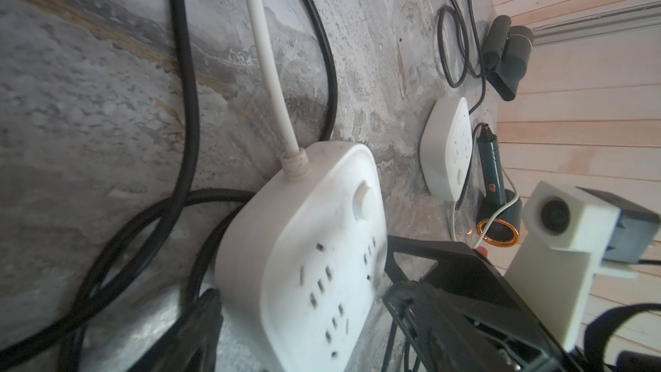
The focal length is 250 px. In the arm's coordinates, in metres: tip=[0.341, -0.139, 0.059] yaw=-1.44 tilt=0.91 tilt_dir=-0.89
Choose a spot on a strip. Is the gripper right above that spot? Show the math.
Strip: pixel (304, 266)
Going straight down, the gripper lands at: (313, 293)
Offset right in the image ≈ -0.006 m
Offset up in the image ≈ 0.012 m
Image right, in the arm's axes = (cos(yaw), sin(yaw)) = (cos(-1.44), sin(-1.44)) = (0.130, -0.991)
Image up, in the arm's axes = (-sin(yaw), cos(yaw)) = (0.991, 0.130)
Move = offset right * image right + offset up * image up = -0.006 * (0.130, -0.991) + 0.012 * (0.991, 0.130) = (0.011, 0.008) m
New position = tip + move = (0.341, -0.139) + (0.011, 0.008) = (0.352, -0.131) m
Distance to move = sqrt(0.011^2 + 0.008^2) = 0.014 m
Lined up (within 0.02 m)? 0.014 < 0.02, so yes
